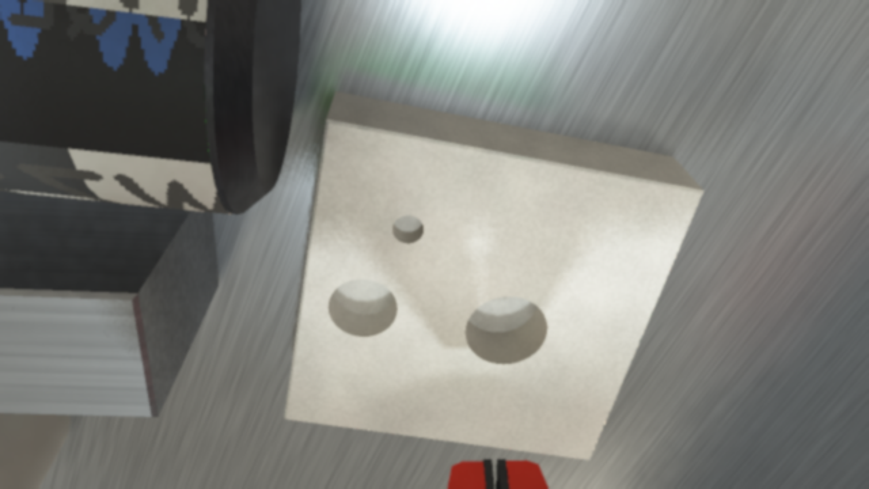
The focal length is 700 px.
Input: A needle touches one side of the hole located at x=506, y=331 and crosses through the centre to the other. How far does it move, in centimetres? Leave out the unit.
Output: 1.7
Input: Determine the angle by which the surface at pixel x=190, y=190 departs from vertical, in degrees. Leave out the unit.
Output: 53
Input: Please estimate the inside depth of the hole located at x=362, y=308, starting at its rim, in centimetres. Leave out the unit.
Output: 0.8
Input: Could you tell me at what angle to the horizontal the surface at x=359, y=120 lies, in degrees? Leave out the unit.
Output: 88
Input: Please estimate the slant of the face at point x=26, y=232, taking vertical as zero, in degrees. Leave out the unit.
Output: 0
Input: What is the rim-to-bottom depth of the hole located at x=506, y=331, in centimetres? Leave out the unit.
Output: 1.2
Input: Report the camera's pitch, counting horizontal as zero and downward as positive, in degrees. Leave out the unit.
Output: 62
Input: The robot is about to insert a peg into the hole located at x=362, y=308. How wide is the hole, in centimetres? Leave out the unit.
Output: 1.4
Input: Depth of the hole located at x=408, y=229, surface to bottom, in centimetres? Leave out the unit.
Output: 0.5
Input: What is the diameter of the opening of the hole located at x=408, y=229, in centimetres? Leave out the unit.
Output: 0.6
